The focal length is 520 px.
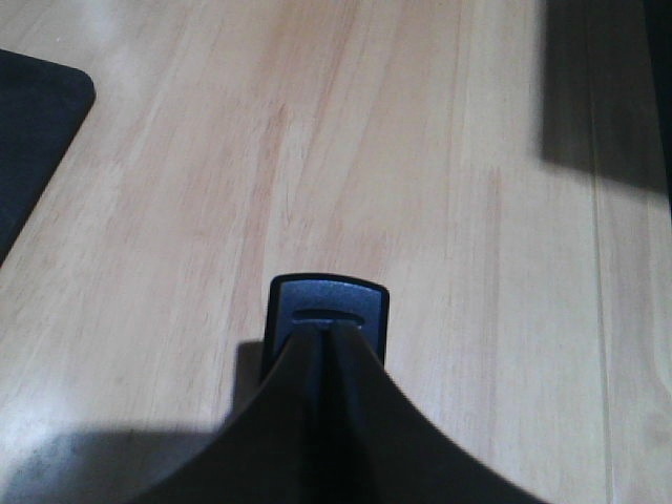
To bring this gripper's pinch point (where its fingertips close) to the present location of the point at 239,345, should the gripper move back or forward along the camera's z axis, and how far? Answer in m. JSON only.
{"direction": "forward", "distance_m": 0.098}

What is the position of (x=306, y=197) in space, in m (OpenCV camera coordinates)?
(-0.008, -0.017, 0.253)

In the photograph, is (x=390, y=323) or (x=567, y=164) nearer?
(x=390, y=323)

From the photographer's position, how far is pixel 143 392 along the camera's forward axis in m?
0.21

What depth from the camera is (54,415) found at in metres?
0.20

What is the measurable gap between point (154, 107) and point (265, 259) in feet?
0.35

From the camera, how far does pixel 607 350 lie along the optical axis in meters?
0.23

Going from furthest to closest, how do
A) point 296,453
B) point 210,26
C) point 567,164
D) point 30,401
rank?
point 210,26
point 567,164
point 30,401
point 296,453

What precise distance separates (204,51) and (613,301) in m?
0.25

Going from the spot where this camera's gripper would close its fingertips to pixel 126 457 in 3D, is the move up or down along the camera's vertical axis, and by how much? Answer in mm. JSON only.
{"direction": "down", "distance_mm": 55}

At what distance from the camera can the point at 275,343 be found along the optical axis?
13.1 centimetres

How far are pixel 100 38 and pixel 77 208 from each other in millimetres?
112

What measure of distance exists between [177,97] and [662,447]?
0.906 ft

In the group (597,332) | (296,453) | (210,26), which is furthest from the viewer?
(210,26)

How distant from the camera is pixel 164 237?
238 mm

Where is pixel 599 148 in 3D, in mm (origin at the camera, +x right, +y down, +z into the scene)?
(147, -44, 275)

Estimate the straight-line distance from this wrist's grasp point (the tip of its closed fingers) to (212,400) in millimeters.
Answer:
106

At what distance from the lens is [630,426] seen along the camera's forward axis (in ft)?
0.70

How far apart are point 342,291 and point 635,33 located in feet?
0.99

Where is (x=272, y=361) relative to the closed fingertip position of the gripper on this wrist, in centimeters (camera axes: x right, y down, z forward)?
(-1.3, 0.4, 1.6)

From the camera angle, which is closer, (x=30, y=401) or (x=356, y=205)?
(x=30, y=401)

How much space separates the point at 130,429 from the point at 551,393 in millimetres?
171

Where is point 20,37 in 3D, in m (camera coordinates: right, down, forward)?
(-0.168, -0.109, 0.289)

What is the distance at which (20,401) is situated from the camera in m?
0.20

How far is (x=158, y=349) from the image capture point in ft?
0.71

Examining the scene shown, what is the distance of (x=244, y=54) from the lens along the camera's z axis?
295mm

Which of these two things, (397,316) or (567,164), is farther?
(567,164)
